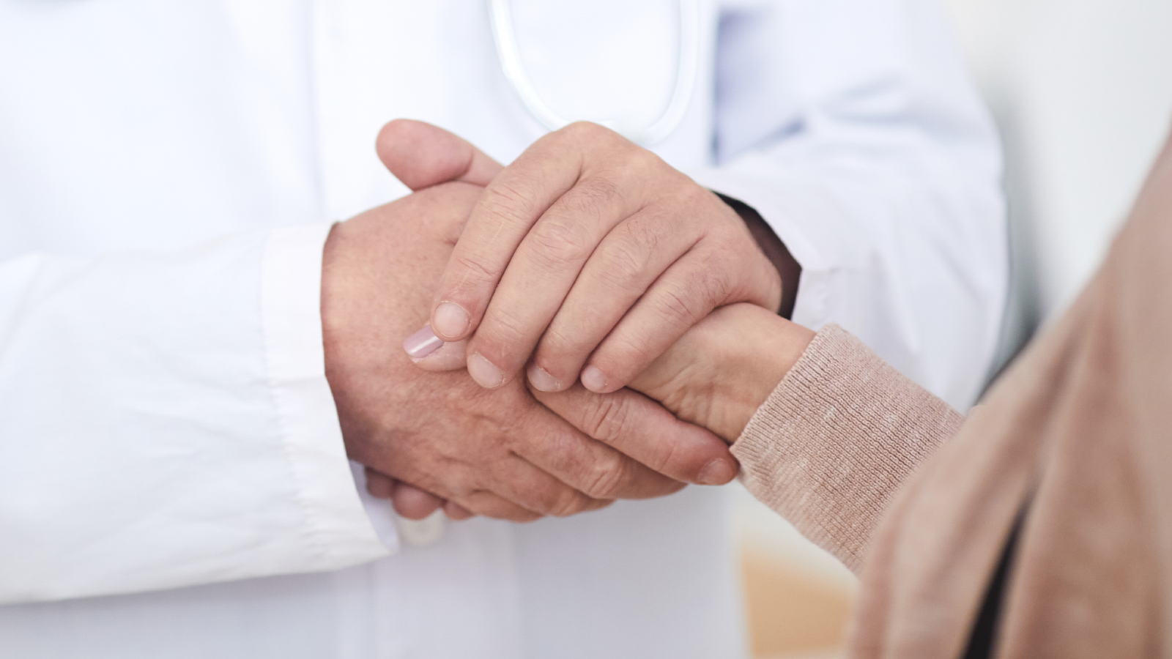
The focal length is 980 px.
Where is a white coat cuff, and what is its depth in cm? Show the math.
Position in the image: (312, 400)
Opposite edges: (277, 229), (345, 564)
Apparent size = √((345 − 277)² + (564 − 229)²) = 342 px
Actual size ≈ 13.6 cm
Distance from the camera = focal length × actual size / apparent size = 980 × 13.6 / 342 = 39.0 cm
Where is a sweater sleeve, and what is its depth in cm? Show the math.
Position in the image: (841, 442)
Opposite edges: (791, 522), (885, 362)
Apparent size = √((885 − 791)² + (522 − 362)²) = 186 px
Actual size ≈ 7.4 cm
Distance from the camera = focal length × actual size / apparent size = 980 × 7.4 / 186 = 39.0 cm
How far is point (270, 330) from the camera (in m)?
0.382
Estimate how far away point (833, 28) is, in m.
0.568
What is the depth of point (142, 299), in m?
0.380
